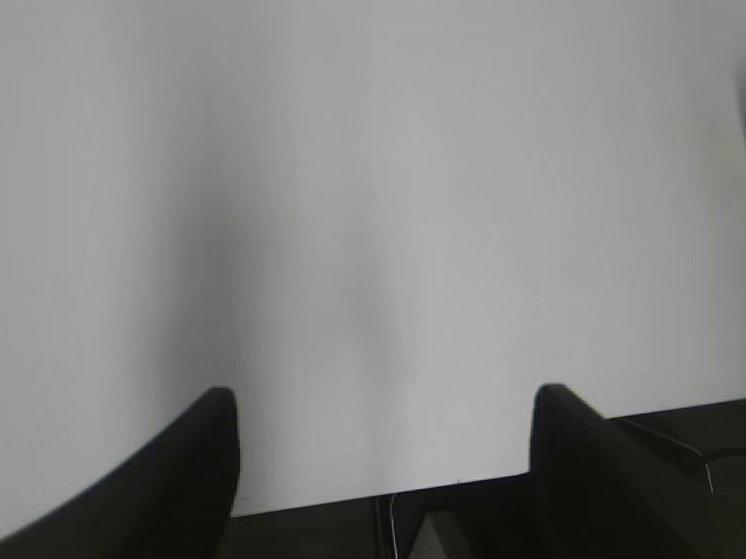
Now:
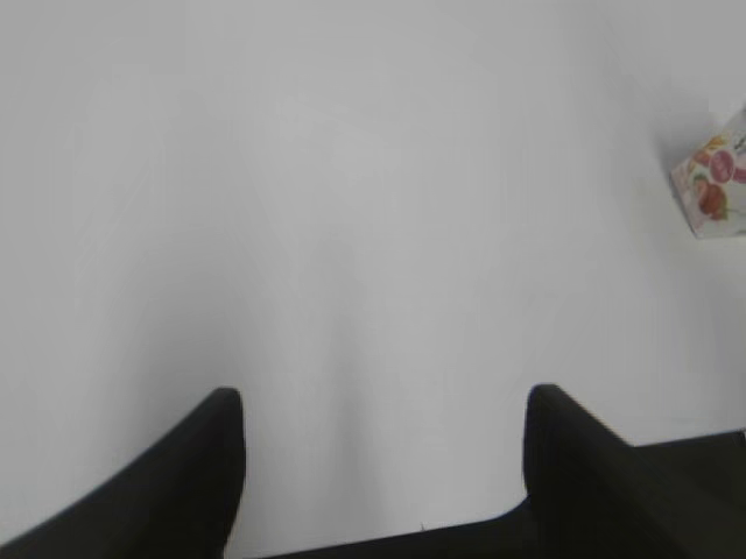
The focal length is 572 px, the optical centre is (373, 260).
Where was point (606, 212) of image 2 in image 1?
[666, 166]
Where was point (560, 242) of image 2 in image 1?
[612, 202]
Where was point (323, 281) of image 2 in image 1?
[366, 249]
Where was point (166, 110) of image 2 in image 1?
[187, 46]
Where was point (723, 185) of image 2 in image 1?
out of view
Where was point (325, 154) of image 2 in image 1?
[364, 99]
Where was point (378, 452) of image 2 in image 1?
[423, 419]
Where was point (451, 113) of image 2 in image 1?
[503, 42]
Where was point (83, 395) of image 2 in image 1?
[148, 366]
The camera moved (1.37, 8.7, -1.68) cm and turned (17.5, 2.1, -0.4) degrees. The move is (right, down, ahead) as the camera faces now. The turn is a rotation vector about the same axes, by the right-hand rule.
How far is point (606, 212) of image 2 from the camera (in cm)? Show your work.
Match in image 1: (666, 166)
Lens distortion: small
Without the rotation = (666, 166) rotated by (-17.5, -2.1, 0.4) degrees = (639, 344)
Shift in y = 344 - 212 = 132 px
Pixels from centre = 344 - 260 = 84 px
Depth = (focal length * move down - pixels from centre * move ahead) / shift = (572 * 8.7 - 84 * (-1.68)) / 132 = (4976.4 - (-141.12)) / 132 = 5117.52 / 132 = 38.8 cm
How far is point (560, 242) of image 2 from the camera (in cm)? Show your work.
Match in image 1: (612, 202)
Lens distortion: small
Without the rotation = (612, 202) rotated by (-17.5, -2.1, 0.4) degrees = (591, 380)
Shift in y = 380 - 242 = 138 px
Pixels from centre = 380 - 260 = 120 px
Depth = (focal length * move down - pixels from centre * move ahead) / shift = (572 * 8.7 - 120 * (-1.68)) / 138 = (4976.4 - (-201.6)) / 138 = 5178 / 138 = 37.5 cm
